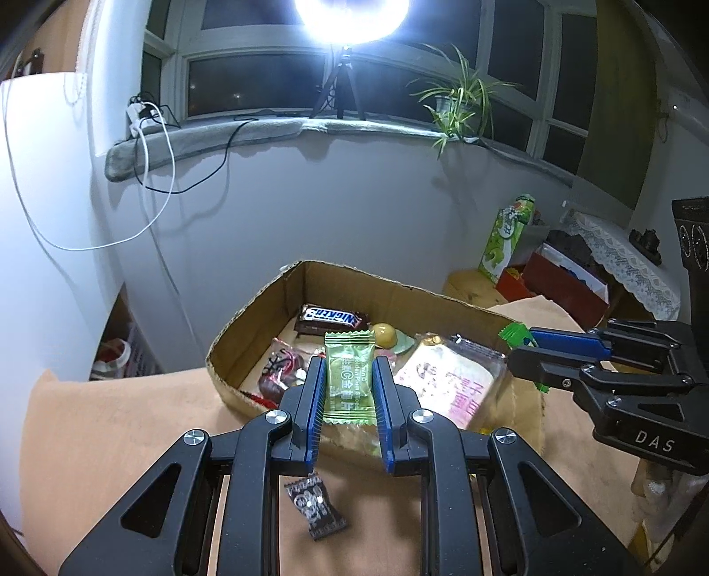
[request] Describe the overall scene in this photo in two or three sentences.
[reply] A black and blue gripper holds a small green packet in front of an open cardboard box of wrapped snacks on a tan surface. Another robotic gripper reaches in from the right, also holding something green. Behind them are a pale wall and a windowsill with a bright lamp and a leafy plant, with dark windows beyond.
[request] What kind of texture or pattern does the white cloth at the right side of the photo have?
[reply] It has a lacy pattern.
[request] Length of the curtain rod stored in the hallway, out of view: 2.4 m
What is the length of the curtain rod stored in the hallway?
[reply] 2.4 m
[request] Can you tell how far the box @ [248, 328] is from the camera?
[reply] 9.1 inches
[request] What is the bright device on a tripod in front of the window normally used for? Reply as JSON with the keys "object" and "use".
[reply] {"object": "lamp", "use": "lighting up an area"}
